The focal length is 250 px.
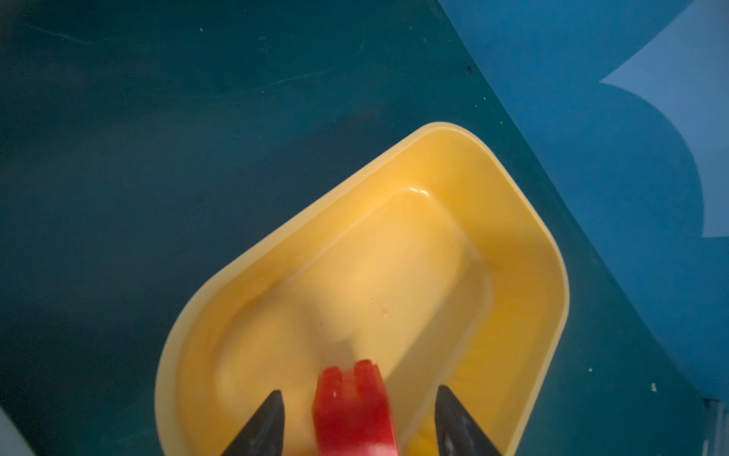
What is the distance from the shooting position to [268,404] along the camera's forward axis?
82mm

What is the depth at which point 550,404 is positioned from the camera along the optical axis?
23.6 centimetres

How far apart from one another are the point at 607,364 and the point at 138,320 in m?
0.432

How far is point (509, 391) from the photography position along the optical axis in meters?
0.167

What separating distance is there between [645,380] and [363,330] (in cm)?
37.7

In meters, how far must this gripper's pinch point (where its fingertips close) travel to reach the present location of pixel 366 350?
0.085

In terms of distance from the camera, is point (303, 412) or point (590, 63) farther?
point (590, 63)

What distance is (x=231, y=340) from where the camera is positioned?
14.6 cm

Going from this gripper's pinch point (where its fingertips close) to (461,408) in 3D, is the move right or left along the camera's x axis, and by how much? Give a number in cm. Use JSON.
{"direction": "right", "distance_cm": 3.2}

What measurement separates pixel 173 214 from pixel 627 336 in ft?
1.606

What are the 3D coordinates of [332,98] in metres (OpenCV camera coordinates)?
(-0.025, -0.121, 0.229)

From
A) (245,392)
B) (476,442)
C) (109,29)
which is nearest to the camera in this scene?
(476,442)

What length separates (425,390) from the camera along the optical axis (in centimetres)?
18.9

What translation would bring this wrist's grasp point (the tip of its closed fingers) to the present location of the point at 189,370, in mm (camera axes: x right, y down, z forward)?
(-65, -5, 2)

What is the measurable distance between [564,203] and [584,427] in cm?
24.2

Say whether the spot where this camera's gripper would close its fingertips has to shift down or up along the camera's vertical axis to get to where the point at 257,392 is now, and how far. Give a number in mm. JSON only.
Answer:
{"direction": "down", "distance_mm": 30}

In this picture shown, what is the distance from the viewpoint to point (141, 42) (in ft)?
0.580

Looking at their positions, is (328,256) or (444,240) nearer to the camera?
(328,256)

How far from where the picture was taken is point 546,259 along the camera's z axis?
0.201 m

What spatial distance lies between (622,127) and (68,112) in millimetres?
496

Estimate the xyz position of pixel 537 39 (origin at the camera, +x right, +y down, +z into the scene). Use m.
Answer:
(0.217, -0.233, 0.312)

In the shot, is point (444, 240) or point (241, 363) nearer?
point (241, 363)

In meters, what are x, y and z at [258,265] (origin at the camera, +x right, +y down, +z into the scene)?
(-0.046, 0.010, 0.115)

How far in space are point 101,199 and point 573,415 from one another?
40.7 cm

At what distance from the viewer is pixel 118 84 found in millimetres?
163

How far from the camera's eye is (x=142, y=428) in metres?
0.124

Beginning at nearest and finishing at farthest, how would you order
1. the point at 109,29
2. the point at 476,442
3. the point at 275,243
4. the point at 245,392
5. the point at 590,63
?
the point at 476,442
the point at 275,243
the point at 245,392
the point at 109,29
the point at 590,63
